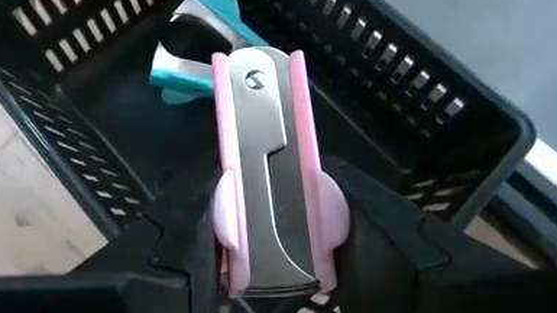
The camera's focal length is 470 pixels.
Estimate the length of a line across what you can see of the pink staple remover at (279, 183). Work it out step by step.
Actual size: about 6.0 cm
Edges: (276, 49), (282, 294)
Apparent size = sqrt((282 - 276)^2 + (294 - 49)^2) = 245 px
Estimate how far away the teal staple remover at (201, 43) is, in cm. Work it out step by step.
Actual size: about 4.4 cm
Edges: (156, 86), (239, 9)
Apparent size = sqrt((239 - 156)^2 + (86 - 9)^2) = 113 px
Distance from the camera = focal length * actual size / apparent size = 470 * 4.4 / 113 = 18.3 cm
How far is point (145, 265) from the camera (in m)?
0.061
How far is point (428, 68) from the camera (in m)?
0.153
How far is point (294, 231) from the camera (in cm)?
10.2
